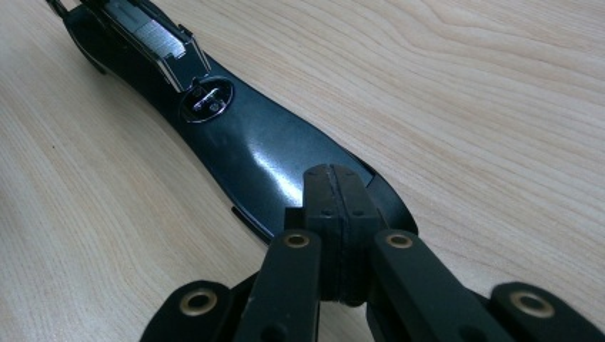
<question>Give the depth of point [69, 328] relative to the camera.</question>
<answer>12.1 centimeters.</answer>
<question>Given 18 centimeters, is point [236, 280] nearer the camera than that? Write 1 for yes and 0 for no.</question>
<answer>1</answer>
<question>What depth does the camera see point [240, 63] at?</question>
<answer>17.9 centimeters.</answer>
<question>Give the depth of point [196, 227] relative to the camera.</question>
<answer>13.4 centimeters.</answer>
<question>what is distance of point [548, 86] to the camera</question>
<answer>14.5 centimeters.</answer>
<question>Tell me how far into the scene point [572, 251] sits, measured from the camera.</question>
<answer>11.1 centimeters.</answer>
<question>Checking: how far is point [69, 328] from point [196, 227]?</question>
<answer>6.1 centimeters.</answer>
